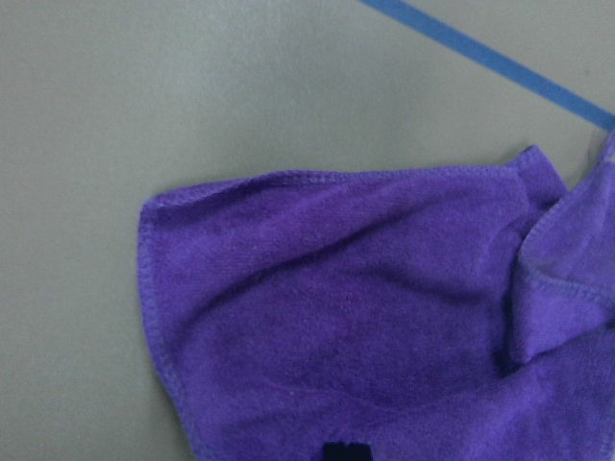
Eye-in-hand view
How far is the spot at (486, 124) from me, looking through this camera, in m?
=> Roughly 0.21 m
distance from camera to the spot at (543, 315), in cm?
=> Roughly 20 cm
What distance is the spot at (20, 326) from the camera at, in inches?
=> Roughly 6 in
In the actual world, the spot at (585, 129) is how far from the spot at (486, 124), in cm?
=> Roughly 6 cm
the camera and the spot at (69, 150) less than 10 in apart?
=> Yep
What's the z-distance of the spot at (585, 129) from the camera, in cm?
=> Roughly 23 cm
